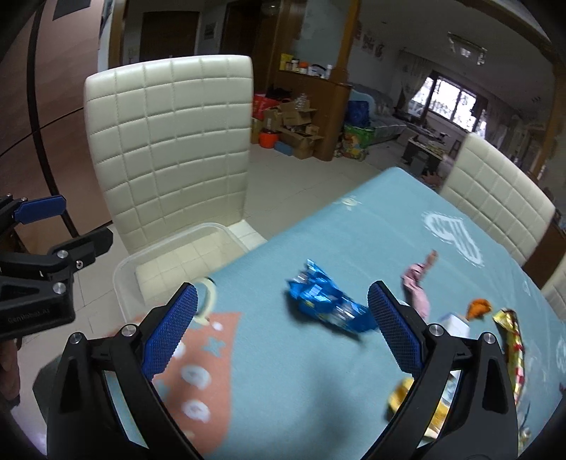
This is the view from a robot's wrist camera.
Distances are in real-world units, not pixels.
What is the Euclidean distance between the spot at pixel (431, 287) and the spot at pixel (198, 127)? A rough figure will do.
53 cm.

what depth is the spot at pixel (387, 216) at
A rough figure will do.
33 cm.

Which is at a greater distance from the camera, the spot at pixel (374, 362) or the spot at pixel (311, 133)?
The spot at pixel (311, 133).

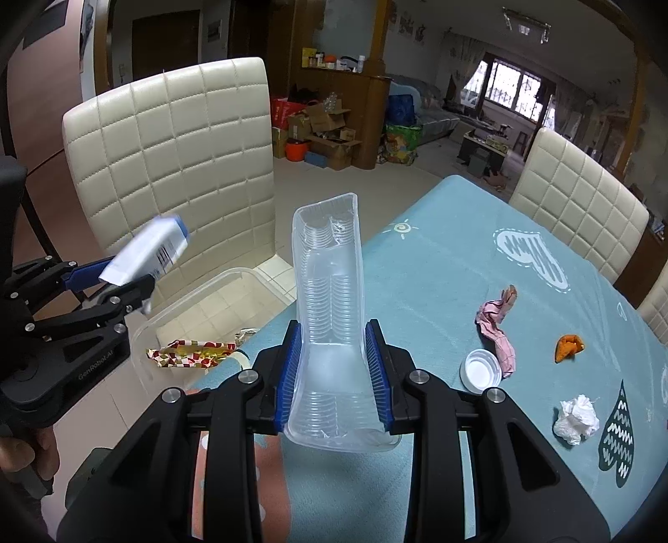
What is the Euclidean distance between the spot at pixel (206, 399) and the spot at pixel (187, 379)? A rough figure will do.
47 cm.

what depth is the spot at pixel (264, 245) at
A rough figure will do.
64 cm.

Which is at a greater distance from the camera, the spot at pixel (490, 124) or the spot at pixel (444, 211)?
The spot at pixel (490, 124).

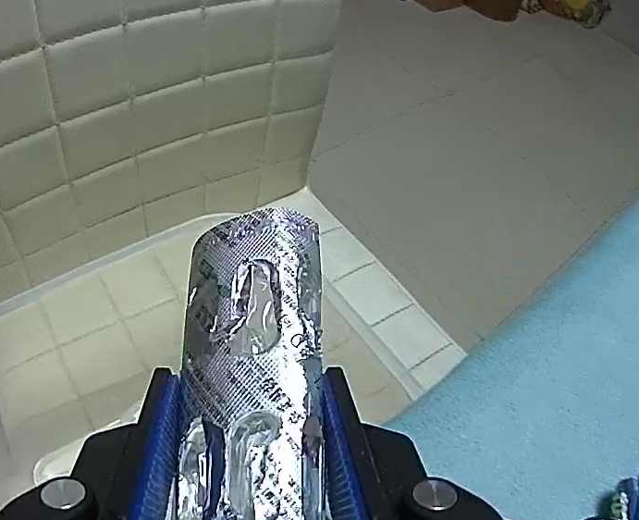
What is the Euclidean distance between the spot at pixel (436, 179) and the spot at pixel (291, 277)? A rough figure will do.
131 cm.

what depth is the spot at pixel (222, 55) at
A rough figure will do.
44 cm.

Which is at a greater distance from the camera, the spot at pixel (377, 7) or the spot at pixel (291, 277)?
The spot at pixel (377, 7).

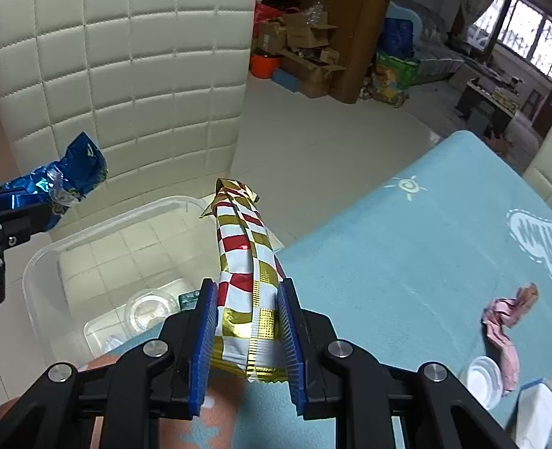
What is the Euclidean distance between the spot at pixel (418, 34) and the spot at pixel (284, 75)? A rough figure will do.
130 cm.

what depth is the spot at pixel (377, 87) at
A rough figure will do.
225 cm.

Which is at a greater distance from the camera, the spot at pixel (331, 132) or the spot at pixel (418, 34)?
The spot at pixel (418, 34).

